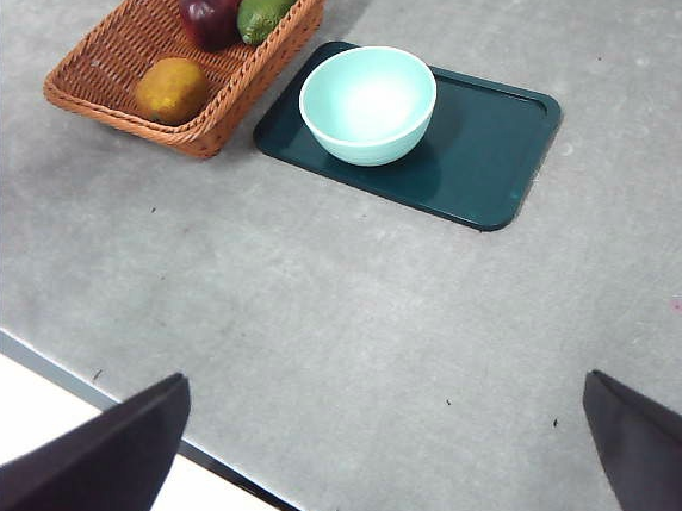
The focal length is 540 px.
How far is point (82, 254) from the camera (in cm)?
48.4
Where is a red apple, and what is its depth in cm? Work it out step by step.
Location: (208, 6)
Edges: (182, 19), (237, 16)
Size in pixels = sqrt((237 - 182)^2 + (19 - 16)^2) = 55 px
True size: about 5.5 cm
Distance from the camera = focal length * true size / size in pixels = 540 * 5.5 / 55 = 54.0 cm
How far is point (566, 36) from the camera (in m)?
0.566
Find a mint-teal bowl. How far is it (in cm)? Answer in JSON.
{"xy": [367, 101], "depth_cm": 51.6}
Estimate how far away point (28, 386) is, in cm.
42.6
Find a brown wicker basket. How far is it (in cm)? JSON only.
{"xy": [92, 83], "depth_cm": 54.9}
